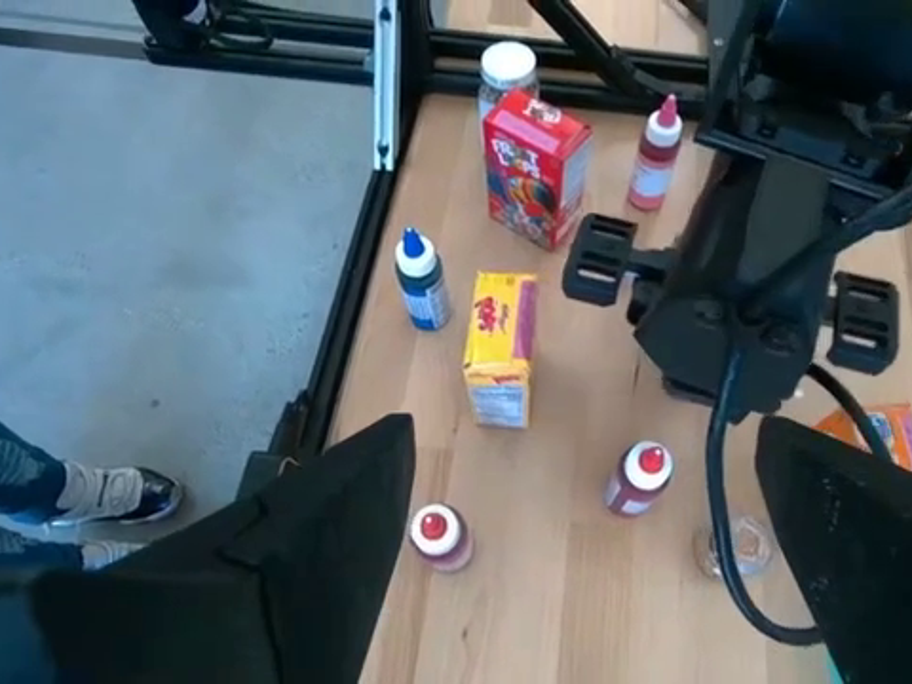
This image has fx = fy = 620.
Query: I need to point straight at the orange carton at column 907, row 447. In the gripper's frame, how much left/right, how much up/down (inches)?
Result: right by 8 inches, then down by 5 inches
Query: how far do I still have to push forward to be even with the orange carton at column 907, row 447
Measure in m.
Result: 0.21 meters
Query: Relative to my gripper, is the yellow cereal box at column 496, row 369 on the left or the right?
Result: left
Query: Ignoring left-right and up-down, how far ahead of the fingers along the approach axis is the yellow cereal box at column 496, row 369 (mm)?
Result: 250 millimeters
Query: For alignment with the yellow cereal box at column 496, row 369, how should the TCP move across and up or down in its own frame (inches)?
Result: left by 1 inch / down by 4 inches
